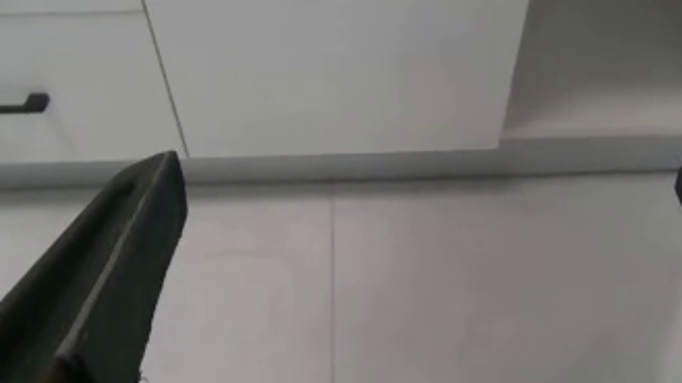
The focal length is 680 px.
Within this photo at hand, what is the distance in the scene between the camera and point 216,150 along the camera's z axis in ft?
2.799

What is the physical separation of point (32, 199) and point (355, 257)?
45.5cm

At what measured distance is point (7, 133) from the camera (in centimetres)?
82.2

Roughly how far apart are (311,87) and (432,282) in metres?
0.293

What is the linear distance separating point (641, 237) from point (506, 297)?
0.229m

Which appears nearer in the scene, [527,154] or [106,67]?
[106,67]

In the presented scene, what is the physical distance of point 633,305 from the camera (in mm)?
849

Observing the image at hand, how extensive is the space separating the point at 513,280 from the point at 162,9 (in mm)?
532

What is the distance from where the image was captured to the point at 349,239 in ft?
3.000

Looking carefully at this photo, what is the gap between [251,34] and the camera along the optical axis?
0.726 meters

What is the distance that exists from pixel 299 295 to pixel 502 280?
26.3 centimetres

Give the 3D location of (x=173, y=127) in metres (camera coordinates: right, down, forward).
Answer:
(-0.200, -0.076, 0.821)

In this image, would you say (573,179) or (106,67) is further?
(573,179)

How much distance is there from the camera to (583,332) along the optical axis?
2.702 ft

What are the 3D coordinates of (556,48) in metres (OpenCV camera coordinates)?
(0.309, -0.206, 0.964)

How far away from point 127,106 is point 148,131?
0.138ft

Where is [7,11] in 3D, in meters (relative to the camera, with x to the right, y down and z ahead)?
(-0.333, -0.179, 0.695)

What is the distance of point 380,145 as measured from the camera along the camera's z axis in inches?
33.85

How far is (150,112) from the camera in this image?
80.3 cm

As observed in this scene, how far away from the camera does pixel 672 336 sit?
2.694 feet
